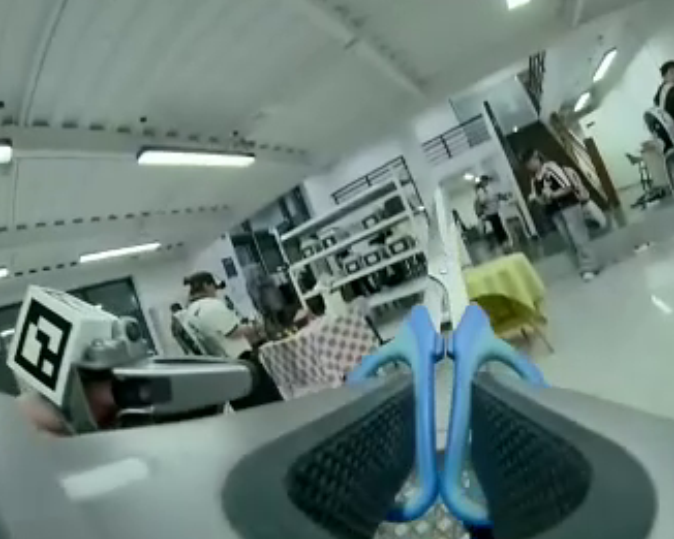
In three-dimensional space, how far apart are the spot at pixel <290, 54> and the spot at pixel <439, 21> in cm? Say it as you would aloud.
Answer:
One hundred thirty-six centimetres.
I need to know if the spot at pixel <333, 104> is closer than 430 centimetres to the camera. Yes or no?
Answer:
Yes.
Is the spot at pixel <606, 13> nearer to the camera than the spot at pixel <670, 389>, or the other way round?
Answer:
The spot at pixel <670, 389>.
Say the depth of the spot at pixel <290, 54>. [cm] Say it as you would aloud.
Answer:
Two hundred twenty-nine centimetres.
Please report the distance between the lens and the spot at pixel <648, 281>. [cm] Say it as you would aloud.
Answer:
One hundred seventy-three centimetres.
As seen in the photo, which lies farther from the camera: the spot at pixel <439, 21> or the spot at pixel <296, 104>?
Answer:
The spot at pixel <296, 104>.
